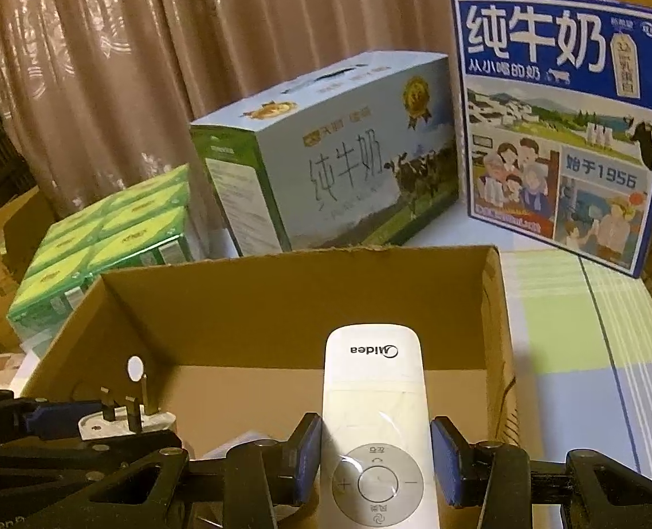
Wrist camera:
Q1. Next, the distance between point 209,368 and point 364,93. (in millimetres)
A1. 303 millimetres

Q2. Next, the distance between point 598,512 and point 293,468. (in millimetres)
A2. 68 millimetres

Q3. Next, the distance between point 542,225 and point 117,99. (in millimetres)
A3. 1454 millimetres

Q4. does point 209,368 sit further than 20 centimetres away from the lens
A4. yes

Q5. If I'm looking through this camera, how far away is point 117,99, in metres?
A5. 1.335 metres

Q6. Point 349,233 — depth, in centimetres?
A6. 42.9 centimetres

